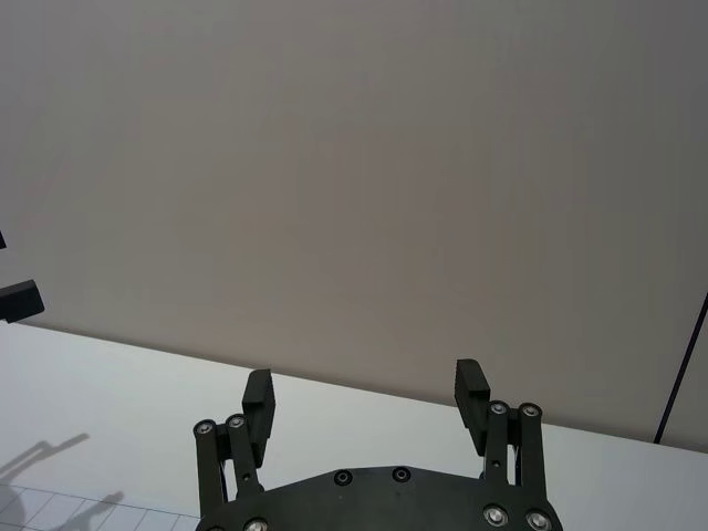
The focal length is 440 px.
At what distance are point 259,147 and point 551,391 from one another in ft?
1.195

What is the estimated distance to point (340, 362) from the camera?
46.8cm

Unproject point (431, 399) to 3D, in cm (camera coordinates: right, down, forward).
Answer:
(8.0, 14.2, 45.9)

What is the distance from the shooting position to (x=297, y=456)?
14.84 inches

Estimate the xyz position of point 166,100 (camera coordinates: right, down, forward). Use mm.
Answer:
(-176, -154, 401)

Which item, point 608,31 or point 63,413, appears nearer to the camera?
point 608,31

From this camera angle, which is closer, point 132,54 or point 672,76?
point 672,76

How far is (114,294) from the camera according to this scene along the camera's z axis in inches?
19.72

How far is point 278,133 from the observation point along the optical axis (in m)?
0.388

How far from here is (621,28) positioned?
11.93 inches

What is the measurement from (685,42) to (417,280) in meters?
0.265

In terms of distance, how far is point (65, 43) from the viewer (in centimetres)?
39.9

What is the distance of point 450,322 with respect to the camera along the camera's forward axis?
42.0 centimetres

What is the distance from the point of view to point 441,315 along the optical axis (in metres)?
0.419

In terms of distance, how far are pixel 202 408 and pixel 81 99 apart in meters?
0.324

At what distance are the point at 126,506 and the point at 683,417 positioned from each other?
1.606 ft

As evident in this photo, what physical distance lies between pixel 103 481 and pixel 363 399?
237mm

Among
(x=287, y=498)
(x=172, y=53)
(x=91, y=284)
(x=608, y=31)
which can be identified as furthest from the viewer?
(x=91, y=284)

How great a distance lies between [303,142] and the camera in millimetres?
385

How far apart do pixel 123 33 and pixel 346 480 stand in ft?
1.442

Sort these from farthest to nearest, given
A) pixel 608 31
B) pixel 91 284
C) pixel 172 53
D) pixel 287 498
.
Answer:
pixel 91 284
pixel 172 53
pixel 608 31
pixel 287 498

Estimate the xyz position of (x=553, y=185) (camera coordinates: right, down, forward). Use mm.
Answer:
(161, -66, 353)
